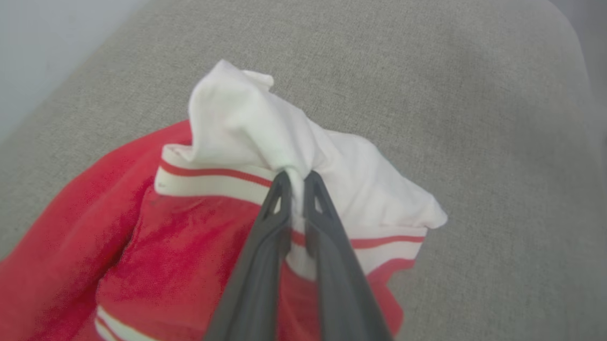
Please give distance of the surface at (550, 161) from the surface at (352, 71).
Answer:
7.2 inches
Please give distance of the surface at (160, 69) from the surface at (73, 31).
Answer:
11.4 inches
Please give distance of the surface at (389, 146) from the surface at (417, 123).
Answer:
1.4 inches
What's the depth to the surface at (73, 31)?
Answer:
14.5 inches
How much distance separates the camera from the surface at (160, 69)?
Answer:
8.8 inches
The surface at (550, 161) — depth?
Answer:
8.2 inches
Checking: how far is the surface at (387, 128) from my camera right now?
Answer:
7.9 inches
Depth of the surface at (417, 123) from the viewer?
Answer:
8.1 inches
